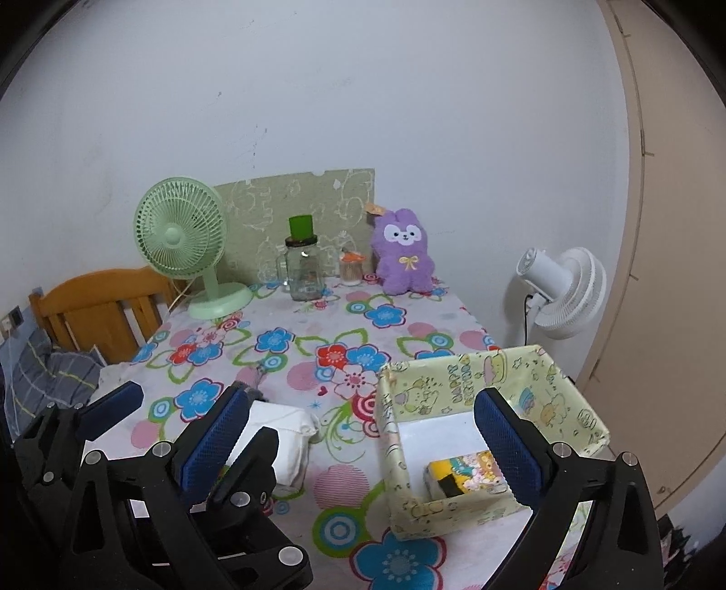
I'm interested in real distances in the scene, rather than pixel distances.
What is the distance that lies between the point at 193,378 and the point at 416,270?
50.5 centimetres

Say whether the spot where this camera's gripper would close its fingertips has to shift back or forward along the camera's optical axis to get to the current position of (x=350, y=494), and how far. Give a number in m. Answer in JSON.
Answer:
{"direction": "forward", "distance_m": 0.112}

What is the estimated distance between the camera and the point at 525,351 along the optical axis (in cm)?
28.0

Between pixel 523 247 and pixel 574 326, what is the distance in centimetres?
31.8

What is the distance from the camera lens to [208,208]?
44.4 cm

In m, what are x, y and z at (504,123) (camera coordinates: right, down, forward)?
(0.410, -0.536, 0.588)

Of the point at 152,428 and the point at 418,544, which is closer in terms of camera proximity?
the point at 418,544

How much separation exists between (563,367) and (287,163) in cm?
141.3

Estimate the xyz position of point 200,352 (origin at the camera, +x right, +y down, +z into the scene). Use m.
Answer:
(-0.301, 0.077, 0.462)

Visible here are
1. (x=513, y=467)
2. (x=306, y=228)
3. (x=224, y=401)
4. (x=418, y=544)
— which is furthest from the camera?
(x=306, y=228)

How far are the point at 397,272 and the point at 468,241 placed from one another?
0.950 feet

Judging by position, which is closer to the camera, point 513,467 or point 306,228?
point 513,467

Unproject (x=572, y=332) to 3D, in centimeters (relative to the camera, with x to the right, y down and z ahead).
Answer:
(57.7, 5.9, 60.1)

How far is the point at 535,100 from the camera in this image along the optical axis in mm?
544

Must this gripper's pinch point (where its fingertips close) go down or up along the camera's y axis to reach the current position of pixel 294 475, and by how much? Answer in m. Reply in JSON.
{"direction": "down", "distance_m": 0.123}

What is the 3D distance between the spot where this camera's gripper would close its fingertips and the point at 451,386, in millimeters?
189

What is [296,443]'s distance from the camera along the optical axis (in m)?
0.256

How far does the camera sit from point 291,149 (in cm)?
59.1

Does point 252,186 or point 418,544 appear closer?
point 418,544

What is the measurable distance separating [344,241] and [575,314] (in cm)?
64.6

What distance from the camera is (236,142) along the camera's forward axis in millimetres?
559

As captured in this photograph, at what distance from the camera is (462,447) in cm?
27.4

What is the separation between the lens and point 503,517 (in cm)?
18.9

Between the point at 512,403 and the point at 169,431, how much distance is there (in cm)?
46.3

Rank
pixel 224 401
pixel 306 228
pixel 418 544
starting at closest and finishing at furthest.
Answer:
1. pixel 224 401
2. pixel 418 544
3. pixel 306 228

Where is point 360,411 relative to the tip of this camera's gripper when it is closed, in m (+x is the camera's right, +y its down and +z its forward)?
(-0.001, 0.092, 0.214)

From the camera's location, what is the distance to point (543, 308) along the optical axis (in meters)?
0.692
